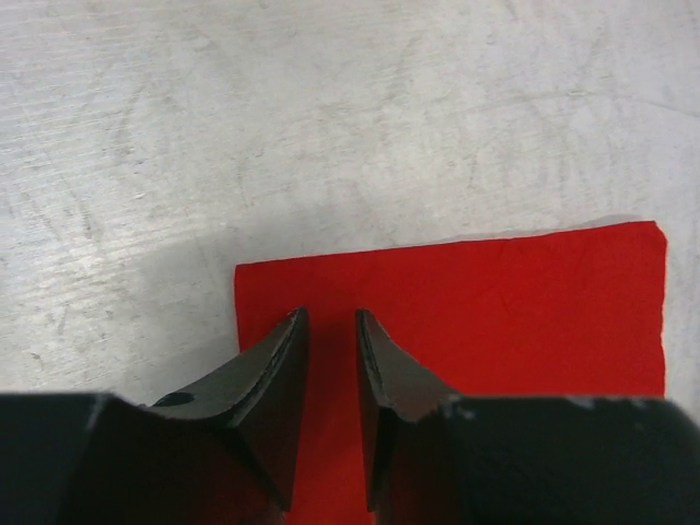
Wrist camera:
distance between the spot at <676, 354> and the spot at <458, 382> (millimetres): 136
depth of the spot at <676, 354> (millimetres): 222
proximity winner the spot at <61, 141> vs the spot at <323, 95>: spot at <61, 141>
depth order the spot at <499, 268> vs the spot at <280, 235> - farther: spot at <499, 268>
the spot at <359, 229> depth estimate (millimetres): 164
